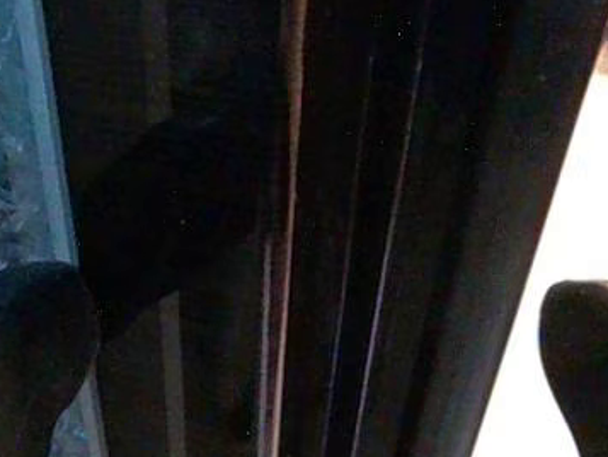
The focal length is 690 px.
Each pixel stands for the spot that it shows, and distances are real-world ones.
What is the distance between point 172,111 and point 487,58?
39 mm

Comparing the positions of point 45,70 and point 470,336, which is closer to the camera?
point 45,70

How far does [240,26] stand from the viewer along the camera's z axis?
7.7cm

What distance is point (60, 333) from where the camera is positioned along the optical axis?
3.30 inches

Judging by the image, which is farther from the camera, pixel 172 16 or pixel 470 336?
pixel 470 336

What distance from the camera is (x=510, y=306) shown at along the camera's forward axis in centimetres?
11.0

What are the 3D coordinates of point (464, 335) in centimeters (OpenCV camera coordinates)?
(2.6, 1.7, 11.2)

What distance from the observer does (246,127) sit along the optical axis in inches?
3.28

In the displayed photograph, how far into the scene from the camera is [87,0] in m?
0.075

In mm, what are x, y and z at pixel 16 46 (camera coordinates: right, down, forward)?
(-36, -23, 86)

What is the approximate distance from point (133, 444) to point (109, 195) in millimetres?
52

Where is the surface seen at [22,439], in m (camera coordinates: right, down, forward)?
(-0.031, 0.023, 0.072)

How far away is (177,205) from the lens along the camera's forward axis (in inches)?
3.49

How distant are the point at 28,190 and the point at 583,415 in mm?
82

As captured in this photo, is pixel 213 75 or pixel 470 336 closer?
pixel 213 75

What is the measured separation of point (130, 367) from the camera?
106 millimetres

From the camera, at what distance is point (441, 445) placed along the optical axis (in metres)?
0.130

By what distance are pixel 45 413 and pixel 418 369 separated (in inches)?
2.48

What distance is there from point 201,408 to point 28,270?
0.129 ft

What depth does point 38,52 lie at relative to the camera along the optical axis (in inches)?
3.09
